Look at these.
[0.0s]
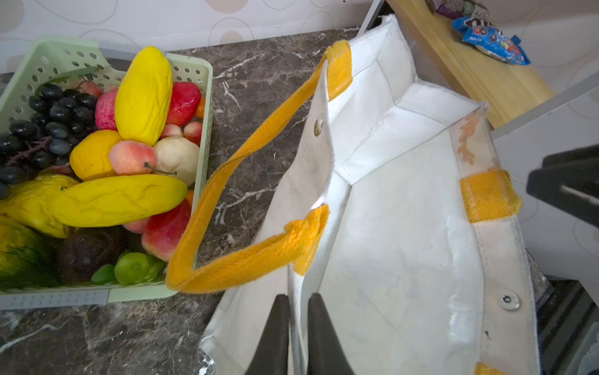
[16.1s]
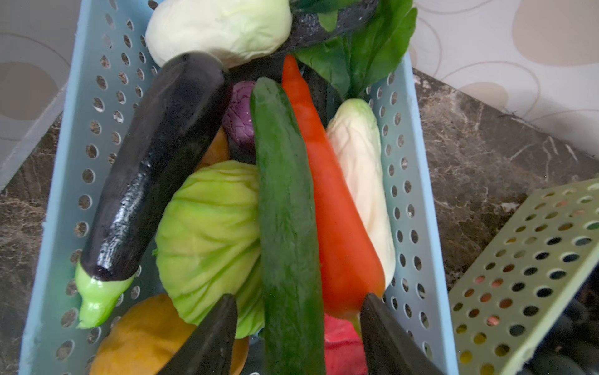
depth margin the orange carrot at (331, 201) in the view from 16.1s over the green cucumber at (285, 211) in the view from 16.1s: 2.2 centimeters
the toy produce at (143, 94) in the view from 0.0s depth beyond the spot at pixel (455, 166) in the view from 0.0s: 3.5 centimeters
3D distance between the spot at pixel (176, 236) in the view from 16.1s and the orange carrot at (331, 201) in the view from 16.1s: 7.9 centimeters
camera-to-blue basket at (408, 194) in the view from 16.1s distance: 13.5 centimeters
